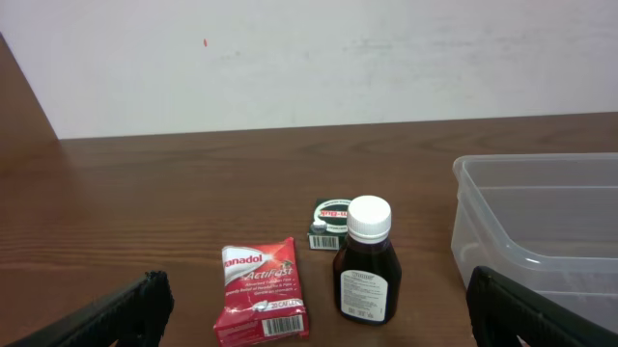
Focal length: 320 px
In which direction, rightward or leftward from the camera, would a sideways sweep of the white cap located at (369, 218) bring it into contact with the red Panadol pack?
leftward
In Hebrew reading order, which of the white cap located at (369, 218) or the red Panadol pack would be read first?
the white cap
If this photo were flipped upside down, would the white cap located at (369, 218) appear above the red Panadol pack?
no
